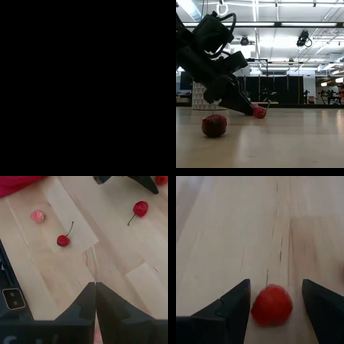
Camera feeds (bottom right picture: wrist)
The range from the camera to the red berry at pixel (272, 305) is 9 centimeters.
